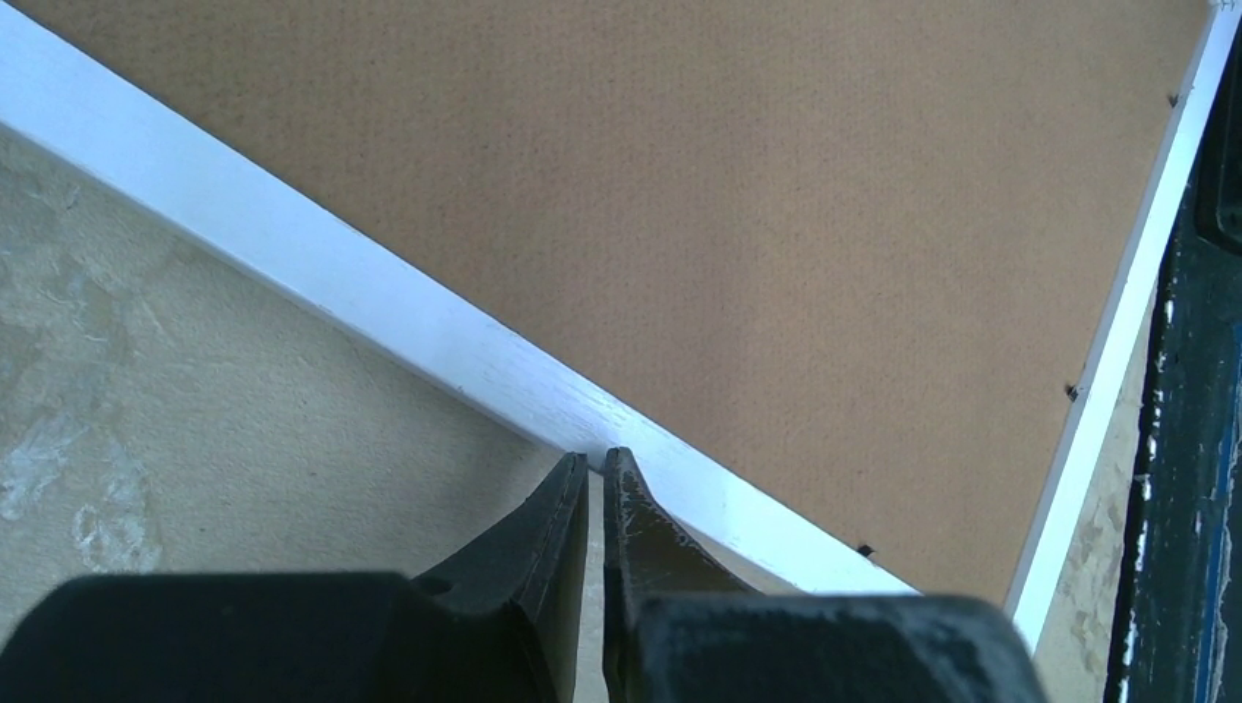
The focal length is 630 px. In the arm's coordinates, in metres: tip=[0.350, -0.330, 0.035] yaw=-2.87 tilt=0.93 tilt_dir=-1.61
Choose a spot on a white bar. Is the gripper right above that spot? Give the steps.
White bar: pixel (71, 106)
Where the gripper would land: (573, 455)
Offset right in the image ≈ -0.106 m
Offset up in the image ≈ 0.073 m
Image right, in the arm's axes = (cos(yaw), sin(yaw)) = (cos(-2.87), sin(-2.87)) = (-0.963, -0.268)
Image up, in the arm's axes = (-sin(yaw), cos(yaw)) = (0.268, -0.963)
Move = offset right * image right + offset up * image up = -0.106 * (-0.963, -0.268) + 0.073 * (0.268, -0.963) = (0.122, -0.042) m
New position = tip + move = (0.350, -0.330) + (0.122, -0.042) = (0.472, -0.372) m
Length of the move = sqrt(0.122^2 + (-0.042)^2) = 0.129 m
Lined up (within 0.02 m)? 0.129 >= 0.02, so no
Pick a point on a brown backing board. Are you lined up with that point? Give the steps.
Brown backing board: pixel (782, 201)
Where the gripper would land: (573, 455)
Offset right in the image ≈ 0.067 m
Offset up in the image ≈ 0.075 m
Image right, in the arm's axes = (cos(yaw), sin(yaw)) = (cos(-2.87), sin(-2.87)) = (-0.963, -0.268)
Image up, in the arm's axes = (-sin(yaw), cos(yaw)) = (0.268, -0.963)
Move = offset right * image right + offset up * image up = 0.067 * (-0.963, -0.268) + 0.075 * (0.268, -0.963) = (-0.044, -0.090) m
New position = tip + move = (0.350, -0.330) + (-0.044, -0.090) = (0.306, -0.420) m
Length of the move = sqrt((-0.044)^2 + (-0.090)^2) = 0.100 m
Lined up (within 0.02 m)? 0.100 >= 0.02, so no
